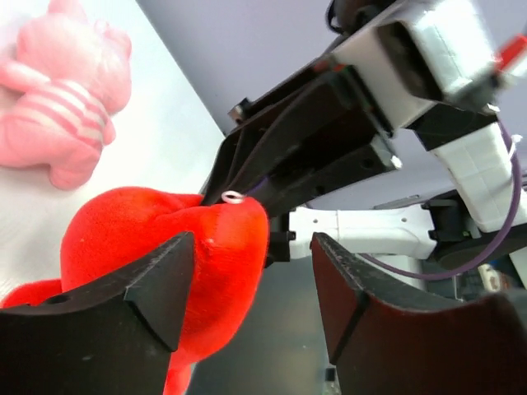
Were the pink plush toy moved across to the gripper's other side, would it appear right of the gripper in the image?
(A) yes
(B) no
A
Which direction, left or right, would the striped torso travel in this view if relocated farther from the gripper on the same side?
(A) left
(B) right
A
